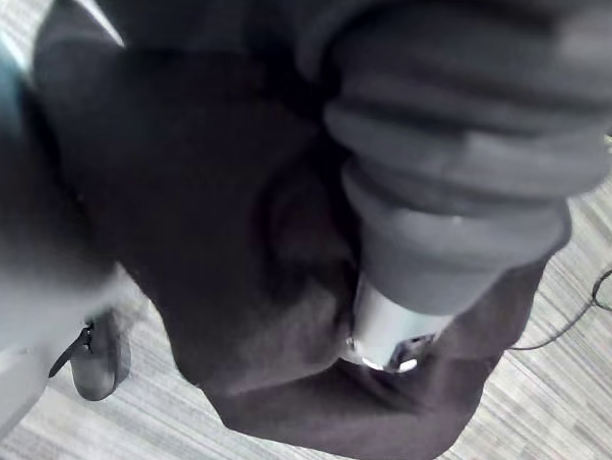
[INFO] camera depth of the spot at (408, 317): 6.8 centimeters
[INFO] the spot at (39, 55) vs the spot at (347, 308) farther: The spot at (39, 55)
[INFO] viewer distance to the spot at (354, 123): 5.4 centimeters
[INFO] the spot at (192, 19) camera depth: 7.1 centimeters
